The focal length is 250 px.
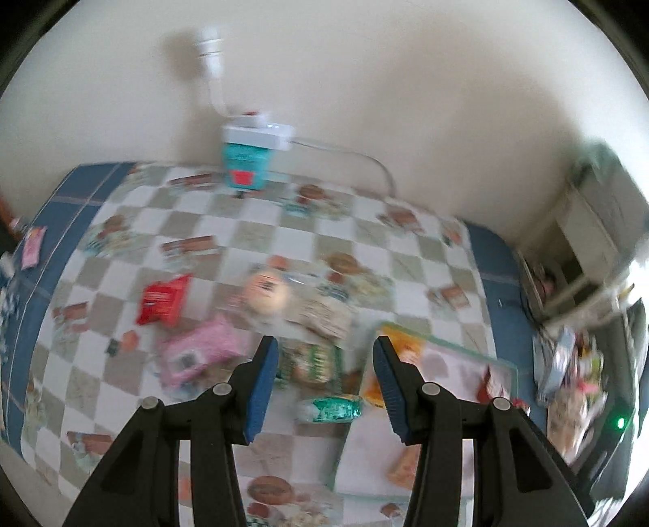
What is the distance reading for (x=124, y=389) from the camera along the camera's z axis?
0.712ft

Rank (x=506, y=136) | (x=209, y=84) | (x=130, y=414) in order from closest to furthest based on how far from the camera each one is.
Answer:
(x=130, y=414), (x=209, y=84), (x=506, y=136)

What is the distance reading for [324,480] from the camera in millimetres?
223

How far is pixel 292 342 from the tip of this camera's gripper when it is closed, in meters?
0.19

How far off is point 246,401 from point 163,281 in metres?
0.32

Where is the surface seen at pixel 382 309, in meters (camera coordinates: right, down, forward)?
(0.090, 0.047, 0.368)

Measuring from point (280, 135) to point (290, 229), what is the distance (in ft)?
0.53

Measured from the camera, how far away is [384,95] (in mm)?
339

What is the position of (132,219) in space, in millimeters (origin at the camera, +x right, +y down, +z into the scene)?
(-351, -109, 350)

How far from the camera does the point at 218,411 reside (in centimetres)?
6.3

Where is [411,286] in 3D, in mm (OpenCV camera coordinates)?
(148, 14, 403)

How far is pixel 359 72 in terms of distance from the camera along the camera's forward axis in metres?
0.31

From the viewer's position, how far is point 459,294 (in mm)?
419

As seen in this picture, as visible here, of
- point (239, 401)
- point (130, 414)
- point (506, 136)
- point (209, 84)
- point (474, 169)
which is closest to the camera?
point (239, 401)

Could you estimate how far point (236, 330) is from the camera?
30.3 centimetres

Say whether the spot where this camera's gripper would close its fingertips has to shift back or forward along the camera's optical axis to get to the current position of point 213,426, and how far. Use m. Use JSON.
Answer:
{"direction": "back", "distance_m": 0.074}

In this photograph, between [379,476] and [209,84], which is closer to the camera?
[379,476]

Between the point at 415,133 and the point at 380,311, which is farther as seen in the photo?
the point at 415,133

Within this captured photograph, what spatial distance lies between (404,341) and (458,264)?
0.874 feet

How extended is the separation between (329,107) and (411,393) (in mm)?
450

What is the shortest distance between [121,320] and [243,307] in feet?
0.61

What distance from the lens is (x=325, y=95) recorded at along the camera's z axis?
34.8cm

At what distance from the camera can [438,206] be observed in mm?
539

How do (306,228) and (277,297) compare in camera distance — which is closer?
(277,297)

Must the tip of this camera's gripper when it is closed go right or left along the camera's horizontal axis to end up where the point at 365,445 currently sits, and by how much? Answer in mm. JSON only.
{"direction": "right", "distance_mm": 52}

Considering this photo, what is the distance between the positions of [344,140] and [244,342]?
39.3 cm

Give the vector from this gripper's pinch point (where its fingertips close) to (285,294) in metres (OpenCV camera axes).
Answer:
(-0.048, -0.014, 0.180)
